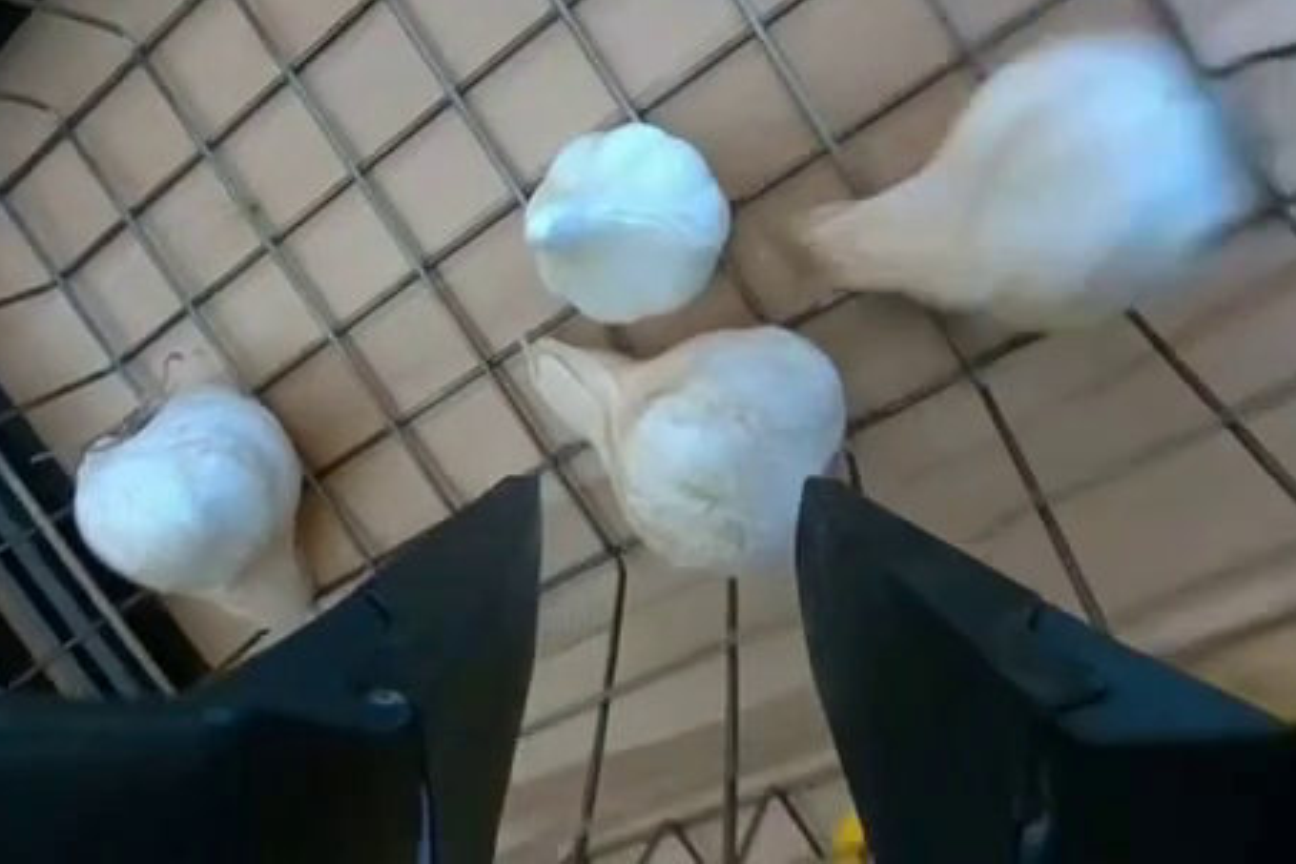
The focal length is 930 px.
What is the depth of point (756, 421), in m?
0.16
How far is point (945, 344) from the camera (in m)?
0.18
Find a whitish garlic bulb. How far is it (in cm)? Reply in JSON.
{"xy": [190, 487], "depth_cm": 19.0}
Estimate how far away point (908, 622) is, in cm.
7.8
